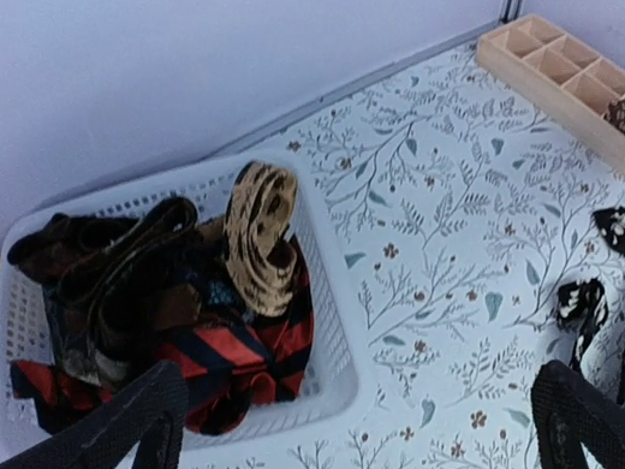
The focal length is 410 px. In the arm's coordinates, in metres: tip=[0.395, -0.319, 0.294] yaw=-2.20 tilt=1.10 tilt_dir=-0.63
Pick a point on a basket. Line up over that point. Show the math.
Basket: at (21, 319)
Where the gripper would land: (356, 434)
Error right in the picture ~ -0.322 m
Error up in the picture ~ 0.053 m
Picture right, in the arm's axes = (cos(yaw), sin(yaw)) = (cos(-2.20), sin(-2.20)) = (-0.589, -0.808)
Picture up, in the arm's axes = (-sin(yaw), cos(yaw)) = (0.808, -0.589)
Move = error right * picture right + error up * picture up = -0.322 * (-0.589, -0.808) + 0.053 * (0.808, -0.589) = (0.232, 0.229) m
Goal = tip + move = (0.395, -0.319) + (0.232, 0.229) = (0.627, -0.090) m
Distance to move = sqrt(0.232**2 + 0.229**2) = 0.326 m
Lined up to begin with (within 0.02 m)? 0.326 >= 0.02, so no
